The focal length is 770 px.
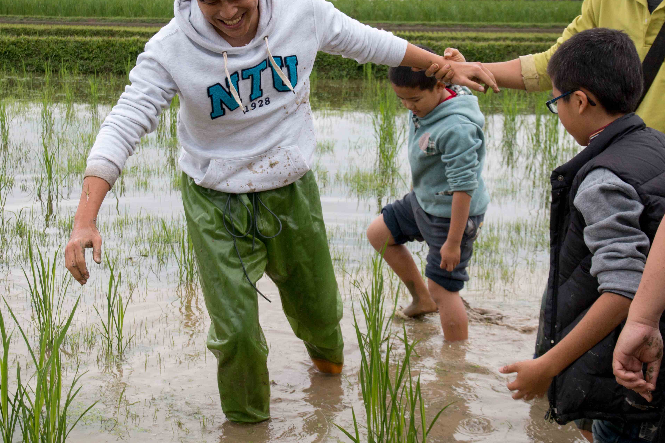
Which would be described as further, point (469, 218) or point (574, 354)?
point (469, 218)

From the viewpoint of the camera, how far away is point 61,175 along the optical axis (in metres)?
5.75

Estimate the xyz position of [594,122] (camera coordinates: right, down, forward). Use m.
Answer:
(0.63, -0.24, 1.91)

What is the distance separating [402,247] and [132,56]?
9.13m

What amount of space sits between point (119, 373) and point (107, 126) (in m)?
1.20

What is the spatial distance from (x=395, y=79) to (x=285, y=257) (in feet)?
2.76

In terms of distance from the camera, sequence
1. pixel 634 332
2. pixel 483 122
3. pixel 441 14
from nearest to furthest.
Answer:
pixel 634 332, pixel 483 122, pixel 441 14

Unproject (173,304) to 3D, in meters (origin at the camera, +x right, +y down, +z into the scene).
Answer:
(-0.78, 0.41, 3.77)

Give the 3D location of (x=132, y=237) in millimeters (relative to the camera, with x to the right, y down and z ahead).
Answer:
(-1226, 98, 4681)

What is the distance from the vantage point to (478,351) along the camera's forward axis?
3388 mm

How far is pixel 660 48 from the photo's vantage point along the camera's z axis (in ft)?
7.90

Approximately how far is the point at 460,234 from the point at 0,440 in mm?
1747

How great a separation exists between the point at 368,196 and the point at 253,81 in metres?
3.38

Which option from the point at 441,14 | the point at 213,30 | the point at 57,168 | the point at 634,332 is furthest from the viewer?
the point at 441,14

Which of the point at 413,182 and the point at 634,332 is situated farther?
the point at 413,182

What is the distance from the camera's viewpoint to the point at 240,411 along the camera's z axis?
261cm

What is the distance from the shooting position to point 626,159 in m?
1.74

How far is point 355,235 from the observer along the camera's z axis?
16.0ft

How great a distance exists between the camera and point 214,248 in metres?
2.44

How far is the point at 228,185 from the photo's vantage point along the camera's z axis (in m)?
2.45

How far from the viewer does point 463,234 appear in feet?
9.94

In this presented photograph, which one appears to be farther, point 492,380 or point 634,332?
point 492,380

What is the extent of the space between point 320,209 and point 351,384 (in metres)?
0.72
